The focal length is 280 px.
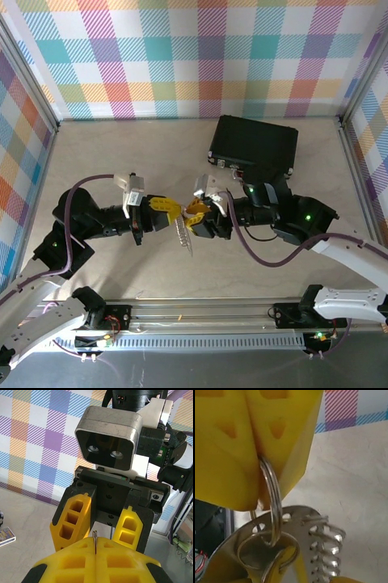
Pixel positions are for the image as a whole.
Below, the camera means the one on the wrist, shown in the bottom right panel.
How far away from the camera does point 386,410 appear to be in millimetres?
766

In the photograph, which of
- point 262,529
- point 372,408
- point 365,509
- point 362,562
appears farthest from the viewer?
point 372,408

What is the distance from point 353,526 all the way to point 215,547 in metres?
0.249

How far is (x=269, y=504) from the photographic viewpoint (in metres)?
0.068

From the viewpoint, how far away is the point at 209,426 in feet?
0.205

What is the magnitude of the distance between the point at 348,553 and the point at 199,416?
0.442m

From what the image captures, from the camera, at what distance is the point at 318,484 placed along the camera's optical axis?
584mm

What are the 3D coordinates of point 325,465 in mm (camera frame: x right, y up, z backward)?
(75, 47, -622)

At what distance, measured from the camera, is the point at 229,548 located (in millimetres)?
86

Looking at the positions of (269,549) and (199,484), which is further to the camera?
(269,549)

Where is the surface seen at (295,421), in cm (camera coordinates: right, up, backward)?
(0.1, 1.7, -7.2)

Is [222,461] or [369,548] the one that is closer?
[222,461]

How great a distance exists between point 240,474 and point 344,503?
19.45 inches

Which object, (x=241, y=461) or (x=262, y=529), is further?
(x=262, y=529)

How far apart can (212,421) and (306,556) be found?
2.40 inches

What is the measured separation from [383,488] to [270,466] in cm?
53.0

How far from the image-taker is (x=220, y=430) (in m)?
0.063

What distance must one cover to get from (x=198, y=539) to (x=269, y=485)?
0.415 meters

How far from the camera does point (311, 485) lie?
58.6cm

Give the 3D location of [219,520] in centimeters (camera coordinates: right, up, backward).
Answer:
(-13.5, -6.3, -51.2)

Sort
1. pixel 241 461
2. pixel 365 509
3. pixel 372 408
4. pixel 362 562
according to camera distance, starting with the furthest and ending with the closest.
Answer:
pixel 372 408 → pixel 365 509 → pixel 362 562 → pixel 241 461

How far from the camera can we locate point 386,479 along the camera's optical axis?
0.574 meters

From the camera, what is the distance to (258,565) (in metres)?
0.090
